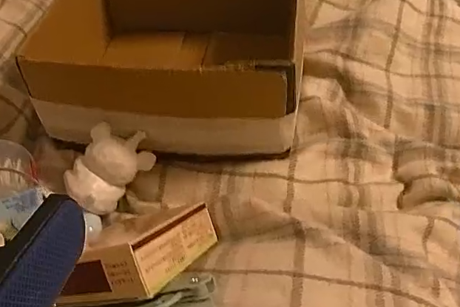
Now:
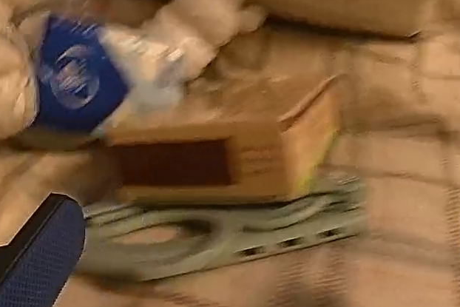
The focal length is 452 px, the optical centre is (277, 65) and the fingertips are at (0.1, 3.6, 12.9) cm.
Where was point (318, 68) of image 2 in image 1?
[204, 193]
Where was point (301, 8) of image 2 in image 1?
[184, 146]
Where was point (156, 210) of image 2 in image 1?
out of view
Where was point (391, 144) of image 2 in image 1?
[256, 247]
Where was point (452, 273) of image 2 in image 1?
out of view
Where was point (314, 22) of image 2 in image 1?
[199, 154]
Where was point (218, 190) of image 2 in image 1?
[103, 295]
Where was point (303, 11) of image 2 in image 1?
[186, 148]
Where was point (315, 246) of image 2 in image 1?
out of view
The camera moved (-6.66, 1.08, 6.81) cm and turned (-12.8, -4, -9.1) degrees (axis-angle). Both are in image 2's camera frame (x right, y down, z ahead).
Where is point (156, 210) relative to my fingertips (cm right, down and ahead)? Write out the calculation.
Match in image 1: out of view, so can't triangulate
Depth: about 18.1 cm
Right of the camera: about -5.2 cm
Down from the camera: about 6.2 cm
Offset = (right, down, depth) - fingertips = (-5.2, 6.2, 18.1) - (0.1, 3.6, 12.9) = (-5.3, 2.6, 5.2) cm
Between the fingers? no
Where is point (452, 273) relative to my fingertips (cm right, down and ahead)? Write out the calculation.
Match in image 1: out of view, so can't triangulate
Depth: about 16.2 cm
Right of the camera: about 7.2 cm
Down from the camera: about 8.5 cm
Offset = (right, down, depth) - fingertips = (7.2, 8.5, 16.2) - (0.1, 3.6, 12.9) = (7.1, 4.9, 3.3) cm
Between the fingers? no
